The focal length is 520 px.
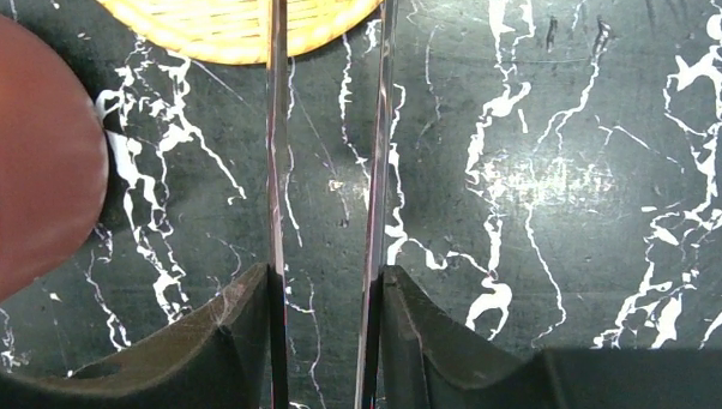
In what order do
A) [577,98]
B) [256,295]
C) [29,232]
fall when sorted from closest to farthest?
[256,295], [29,232], [577,98]

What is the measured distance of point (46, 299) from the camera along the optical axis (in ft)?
1.010

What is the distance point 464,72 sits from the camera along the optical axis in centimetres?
24.1

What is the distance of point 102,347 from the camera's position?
31.3 centimetres

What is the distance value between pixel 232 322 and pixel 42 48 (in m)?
0.206

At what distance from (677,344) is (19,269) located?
310 mm

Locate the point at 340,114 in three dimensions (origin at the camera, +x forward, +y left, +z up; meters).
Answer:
(0.254, 0.010, 0.044)

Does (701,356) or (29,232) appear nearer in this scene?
(701,356)

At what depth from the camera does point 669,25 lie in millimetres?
225

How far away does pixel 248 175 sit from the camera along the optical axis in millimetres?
269

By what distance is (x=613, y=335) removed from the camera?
0.887ft

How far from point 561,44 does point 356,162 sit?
0.107m

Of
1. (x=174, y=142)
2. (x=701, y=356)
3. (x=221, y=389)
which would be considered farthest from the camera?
(x=174, y=142)

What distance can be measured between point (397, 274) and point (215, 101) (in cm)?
16.5

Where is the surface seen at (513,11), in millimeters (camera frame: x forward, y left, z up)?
(231, -67, 85)

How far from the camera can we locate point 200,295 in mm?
293

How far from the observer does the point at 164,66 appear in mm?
257

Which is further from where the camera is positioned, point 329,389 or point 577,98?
point 329,389

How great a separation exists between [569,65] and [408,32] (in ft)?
0.241

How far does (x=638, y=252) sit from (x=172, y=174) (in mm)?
240

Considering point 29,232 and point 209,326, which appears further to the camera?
point 29,232

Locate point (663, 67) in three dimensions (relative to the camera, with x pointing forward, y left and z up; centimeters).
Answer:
(23.1, -13.3, 6.0)

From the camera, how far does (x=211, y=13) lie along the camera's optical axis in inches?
9.05
